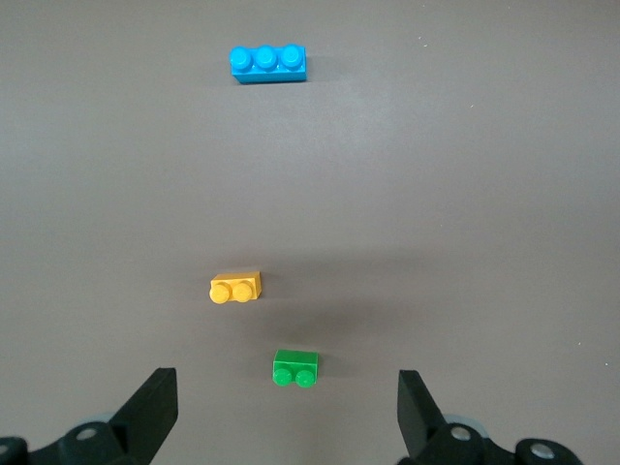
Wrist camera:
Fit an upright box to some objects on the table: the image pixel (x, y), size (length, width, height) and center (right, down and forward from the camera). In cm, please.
- blue toy brick: [266, 63]; [9.4, 4.1, 4.2]; [-5.3, -21.8, 48.9] cm
- yellow toy brick: [230, 287]; [6.5, 3.3, 5.1]; [-10.3, 7.6, 53.4] cm
- green toy brick: [289, 366]; [6.3, 3.3, 5.3]; [-2.0, 19.8, 54.9] cm

